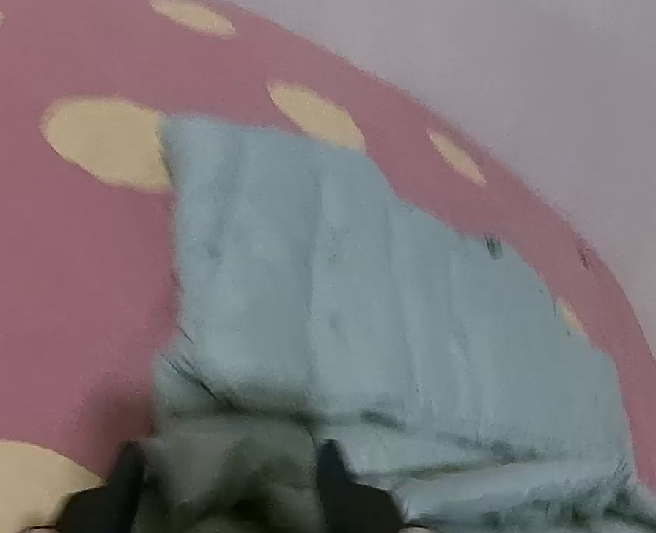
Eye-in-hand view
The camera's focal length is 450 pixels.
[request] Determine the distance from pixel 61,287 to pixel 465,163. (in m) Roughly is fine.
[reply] I'd say 0.56 meters.
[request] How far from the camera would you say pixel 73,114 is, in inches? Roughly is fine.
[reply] Maybe 9 inches.
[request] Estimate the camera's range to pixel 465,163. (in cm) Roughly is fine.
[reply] Around 60 centimeters.
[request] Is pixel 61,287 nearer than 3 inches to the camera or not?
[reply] nope
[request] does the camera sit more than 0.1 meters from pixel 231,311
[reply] yep
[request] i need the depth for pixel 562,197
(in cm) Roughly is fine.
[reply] Around 81 centimeters.
